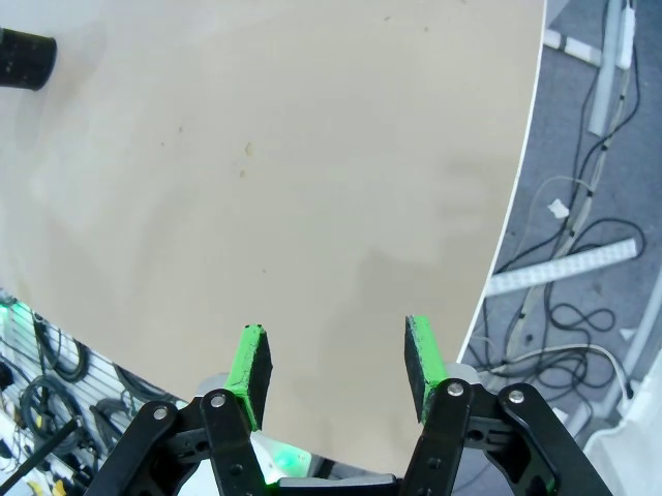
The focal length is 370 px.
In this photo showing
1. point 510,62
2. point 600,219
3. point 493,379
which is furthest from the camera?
point 493,379

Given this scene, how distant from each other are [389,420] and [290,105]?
0.303 meters

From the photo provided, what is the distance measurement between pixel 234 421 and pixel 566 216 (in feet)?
4.071

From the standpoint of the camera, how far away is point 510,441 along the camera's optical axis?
0.093 metres

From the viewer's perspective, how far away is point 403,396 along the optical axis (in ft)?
1.075

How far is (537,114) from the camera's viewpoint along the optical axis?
1008 millimetres

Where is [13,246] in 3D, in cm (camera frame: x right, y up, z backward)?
(-49.6, 1.4, -43.5)

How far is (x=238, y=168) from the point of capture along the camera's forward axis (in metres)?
0.322

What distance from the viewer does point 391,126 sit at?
0.285 m

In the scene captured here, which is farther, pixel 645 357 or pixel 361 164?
pixel 645 357

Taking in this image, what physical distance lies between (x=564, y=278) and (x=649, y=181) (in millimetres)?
480

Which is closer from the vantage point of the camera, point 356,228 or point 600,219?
point 356,228

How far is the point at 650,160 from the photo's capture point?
36.26 inches

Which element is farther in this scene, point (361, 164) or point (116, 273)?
point (116, 273)

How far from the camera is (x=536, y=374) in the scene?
1.151 meters

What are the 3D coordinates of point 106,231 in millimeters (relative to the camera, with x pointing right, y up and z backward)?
(-257, 26, -374)

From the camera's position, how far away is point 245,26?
0.294 meters

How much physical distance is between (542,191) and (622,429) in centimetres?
102.6

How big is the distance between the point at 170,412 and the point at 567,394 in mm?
1467

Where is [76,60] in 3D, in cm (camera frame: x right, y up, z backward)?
(-32.1, 24.5, -34.7)

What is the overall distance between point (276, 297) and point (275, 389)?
0.325 ft

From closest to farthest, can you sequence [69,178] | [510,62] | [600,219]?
[510,62] → [69,178] → [600,219]

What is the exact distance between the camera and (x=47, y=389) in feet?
2.197
